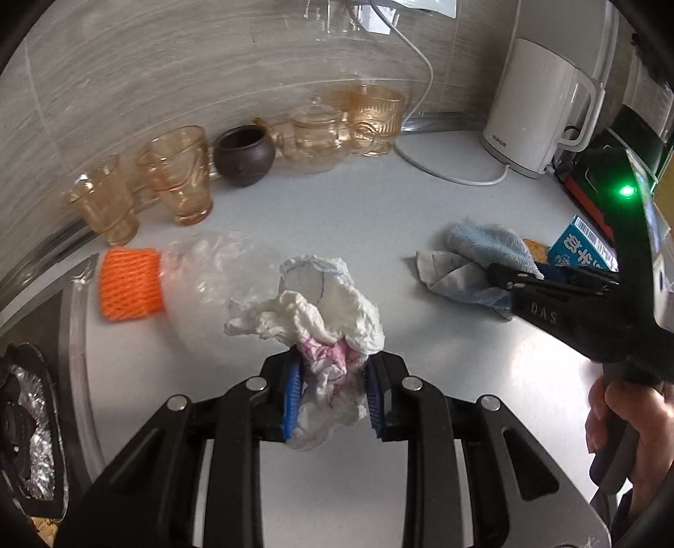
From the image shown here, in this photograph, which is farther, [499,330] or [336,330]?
[499,330]

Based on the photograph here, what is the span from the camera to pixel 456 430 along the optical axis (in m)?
0.06

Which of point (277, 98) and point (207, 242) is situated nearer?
point (207, 242)

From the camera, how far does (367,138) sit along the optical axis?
12.07 inches

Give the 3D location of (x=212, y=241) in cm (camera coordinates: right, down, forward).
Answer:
(-10.0, -2.8, 19.9)

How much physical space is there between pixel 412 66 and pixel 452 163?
6.74 inches

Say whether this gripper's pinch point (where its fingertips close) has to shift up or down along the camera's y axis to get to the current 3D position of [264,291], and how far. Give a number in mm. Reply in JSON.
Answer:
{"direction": "up", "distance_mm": 23}

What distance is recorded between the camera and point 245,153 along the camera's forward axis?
0.788 ft

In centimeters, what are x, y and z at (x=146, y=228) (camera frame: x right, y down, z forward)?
(-21.7, -5.4, 24.2)

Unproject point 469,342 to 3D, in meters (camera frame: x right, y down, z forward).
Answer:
(0.112, 0.054, 0.185)

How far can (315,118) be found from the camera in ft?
0.83

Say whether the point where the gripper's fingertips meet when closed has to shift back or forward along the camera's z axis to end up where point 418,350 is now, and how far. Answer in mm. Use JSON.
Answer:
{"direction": "forward", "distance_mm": 51}

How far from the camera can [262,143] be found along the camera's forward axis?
9.63 inches

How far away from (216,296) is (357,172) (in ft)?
0.74

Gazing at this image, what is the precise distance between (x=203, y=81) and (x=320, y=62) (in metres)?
0.14

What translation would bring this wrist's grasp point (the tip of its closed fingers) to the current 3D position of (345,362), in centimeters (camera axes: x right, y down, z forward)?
(0.5, -0.1, -3.5)

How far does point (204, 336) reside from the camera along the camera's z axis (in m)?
0.15

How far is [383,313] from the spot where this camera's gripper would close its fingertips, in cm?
7.9

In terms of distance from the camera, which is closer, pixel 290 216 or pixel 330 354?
pixel 330 354

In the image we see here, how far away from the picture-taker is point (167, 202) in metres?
0.21

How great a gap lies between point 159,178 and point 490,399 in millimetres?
277

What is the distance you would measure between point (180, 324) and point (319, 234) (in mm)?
146

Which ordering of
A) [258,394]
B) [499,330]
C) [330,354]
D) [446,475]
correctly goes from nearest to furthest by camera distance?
[446,475], [258,394], [330,354], [499,330]

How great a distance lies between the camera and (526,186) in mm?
334

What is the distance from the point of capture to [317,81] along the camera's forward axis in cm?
26.7

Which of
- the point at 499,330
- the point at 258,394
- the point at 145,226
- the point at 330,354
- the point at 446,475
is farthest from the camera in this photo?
the point at 145,226

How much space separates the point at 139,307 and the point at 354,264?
19.1cm
